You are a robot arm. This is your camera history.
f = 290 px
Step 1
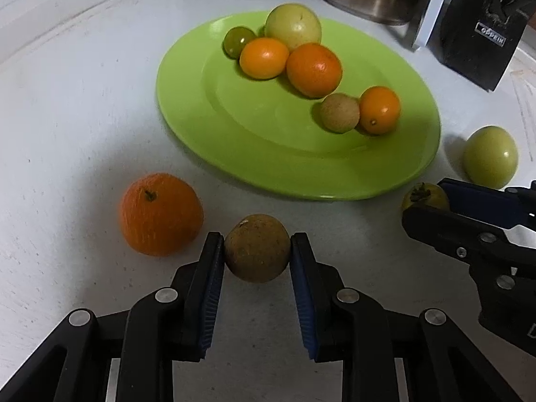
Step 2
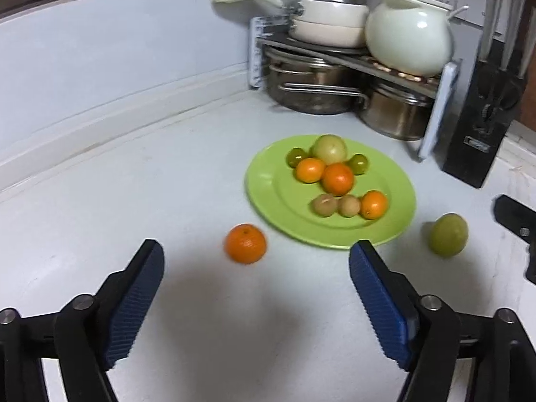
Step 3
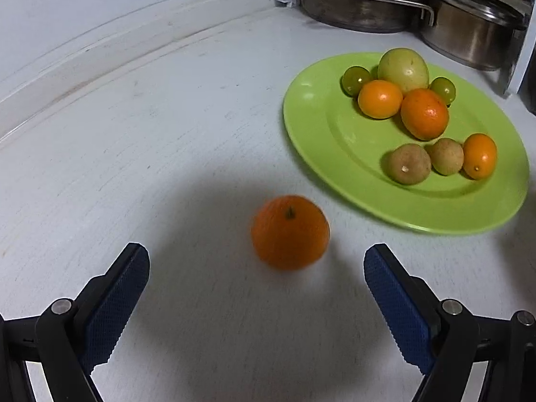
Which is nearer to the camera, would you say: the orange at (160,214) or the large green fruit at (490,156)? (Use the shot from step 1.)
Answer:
The orange
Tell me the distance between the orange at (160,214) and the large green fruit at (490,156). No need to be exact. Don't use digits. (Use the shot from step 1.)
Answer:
Twenty-one centimetres
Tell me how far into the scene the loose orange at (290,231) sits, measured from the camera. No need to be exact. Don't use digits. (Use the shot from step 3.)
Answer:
Thirteen centimetres
